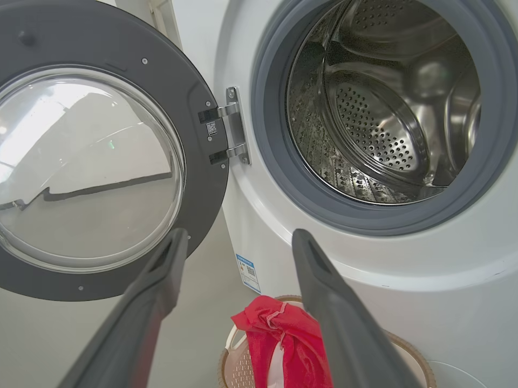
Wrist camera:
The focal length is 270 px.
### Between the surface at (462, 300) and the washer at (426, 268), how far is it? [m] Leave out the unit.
0.048

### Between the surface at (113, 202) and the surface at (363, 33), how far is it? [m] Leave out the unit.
0.547

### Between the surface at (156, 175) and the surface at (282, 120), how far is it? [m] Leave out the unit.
0.229

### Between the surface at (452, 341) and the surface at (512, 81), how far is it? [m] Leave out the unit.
0.303

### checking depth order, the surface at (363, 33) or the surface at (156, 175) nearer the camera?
surface at (156, 175)

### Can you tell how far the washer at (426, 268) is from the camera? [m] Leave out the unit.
0.348

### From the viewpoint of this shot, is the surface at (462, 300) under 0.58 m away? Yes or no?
Yes

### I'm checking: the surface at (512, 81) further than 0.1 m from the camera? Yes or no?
Yes

